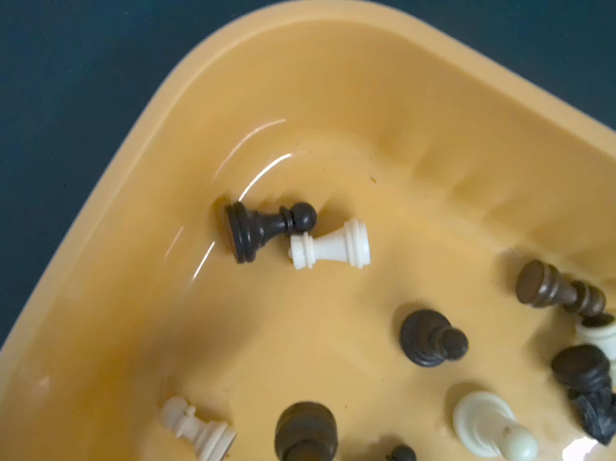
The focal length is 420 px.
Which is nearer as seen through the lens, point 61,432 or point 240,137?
point 61,432

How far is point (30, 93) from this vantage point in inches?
6.74

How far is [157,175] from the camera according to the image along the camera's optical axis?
116 mm

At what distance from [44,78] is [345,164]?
12.4 cm

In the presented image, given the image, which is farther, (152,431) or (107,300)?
(152,431)

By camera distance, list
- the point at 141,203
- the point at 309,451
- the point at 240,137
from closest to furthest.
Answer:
1. the point at 309,451
2. the point at 141,203
3. the point at 240,137

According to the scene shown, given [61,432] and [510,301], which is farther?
[510,301]

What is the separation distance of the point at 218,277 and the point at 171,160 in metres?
0.051

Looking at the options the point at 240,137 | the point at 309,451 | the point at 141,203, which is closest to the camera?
the point at 309,451

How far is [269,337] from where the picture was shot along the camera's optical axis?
154mm

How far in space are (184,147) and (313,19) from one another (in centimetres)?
4.7

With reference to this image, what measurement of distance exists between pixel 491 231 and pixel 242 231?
9.0 centimetres

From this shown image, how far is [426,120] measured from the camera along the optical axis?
129mm

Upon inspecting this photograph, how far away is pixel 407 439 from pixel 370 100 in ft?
0.360

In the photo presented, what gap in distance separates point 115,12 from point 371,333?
0.156 meters

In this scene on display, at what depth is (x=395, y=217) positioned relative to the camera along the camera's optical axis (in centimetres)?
16.0

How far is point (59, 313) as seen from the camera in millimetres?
105

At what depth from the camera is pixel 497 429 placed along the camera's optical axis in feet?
0.460

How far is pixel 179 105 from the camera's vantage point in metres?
0.110

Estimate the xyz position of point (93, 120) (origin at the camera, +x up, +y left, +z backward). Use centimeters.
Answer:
(4.0, 8.5, -17.0)

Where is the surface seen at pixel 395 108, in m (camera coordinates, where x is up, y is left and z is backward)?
(0.034, -0.026, -0.132)

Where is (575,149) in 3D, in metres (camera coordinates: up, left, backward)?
(0.018, -0.065, -0.107)

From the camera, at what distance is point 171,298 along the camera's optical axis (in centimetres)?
15.4
